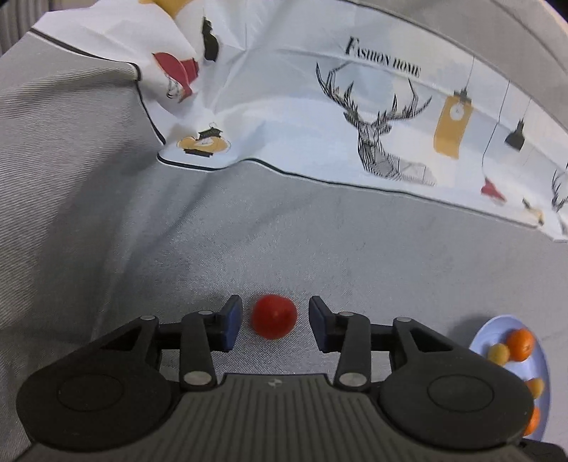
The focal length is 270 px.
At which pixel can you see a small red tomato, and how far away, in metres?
(273, 316), 0.174 metres

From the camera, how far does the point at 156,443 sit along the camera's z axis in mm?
36

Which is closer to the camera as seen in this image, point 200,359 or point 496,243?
point 200,359

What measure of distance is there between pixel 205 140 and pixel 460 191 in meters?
0.378

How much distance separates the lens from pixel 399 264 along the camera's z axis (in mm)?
243

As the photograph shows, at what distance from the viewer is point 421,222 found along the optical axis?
0.922ft

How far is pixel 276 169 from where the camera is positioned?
11.01 inches

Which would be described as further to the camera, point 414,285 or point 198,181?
point 198,181

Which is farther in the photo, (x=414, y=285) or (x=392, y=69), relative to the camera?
(x=392, y=69)

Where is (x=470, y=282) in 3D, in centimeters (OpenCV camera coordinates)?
(22.4, 5.1, 24.4)

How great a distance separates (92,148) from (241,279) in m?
0.147

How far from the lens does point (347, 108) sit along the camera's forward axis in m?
0.357

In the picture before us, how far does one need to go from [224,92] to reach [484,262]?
424 millimetres

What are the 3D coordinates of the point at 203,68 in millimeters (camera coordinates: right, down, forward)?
(-96, -219, 281)

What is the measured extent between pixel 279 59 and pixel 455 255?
339mm

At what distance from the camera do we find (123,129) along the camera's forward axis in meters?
0.159

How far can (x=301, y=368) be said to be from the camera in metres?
0.177

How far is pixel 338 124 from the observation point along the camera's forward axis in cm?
35.5
